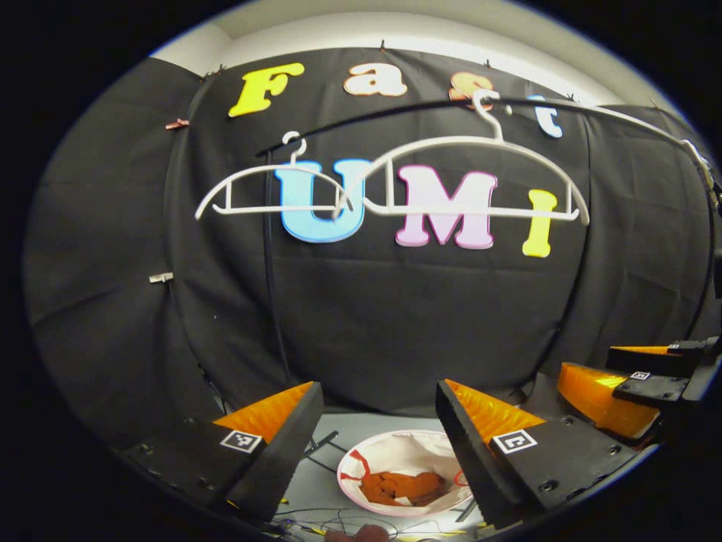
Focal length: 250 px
How far away does pixel <290, 359> sit from the point where this was shot? I need it in mm. -> 828 millimeters
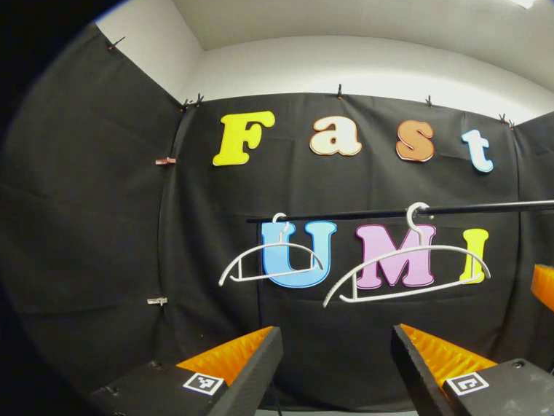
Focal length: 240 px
How far away does pixel <450, 100> sit from the point where this was shot? I need it in mm. -> 870 millimeters
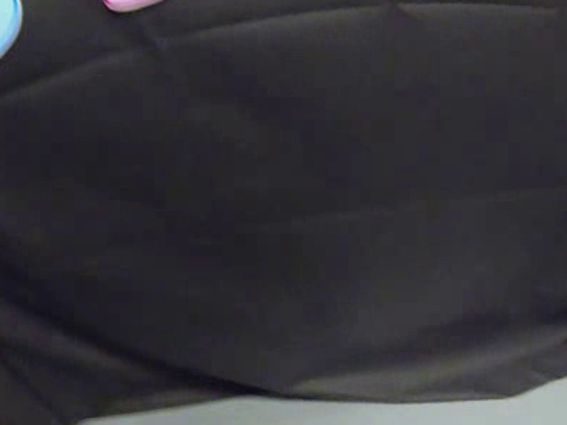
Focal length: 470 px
How far away does pixel <467, 143> sit from the point where this was shot? I need it in mm. -> 674 millimeters
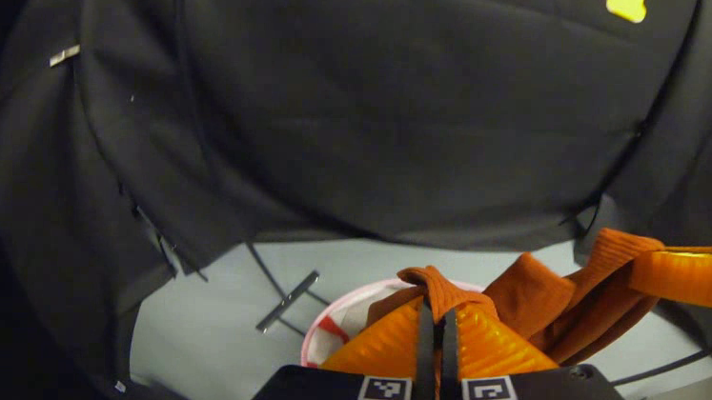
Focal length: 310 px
How far away does pixel <432, 350> sit from the point where this was shot? I need it in mm. -> 97 millimeters
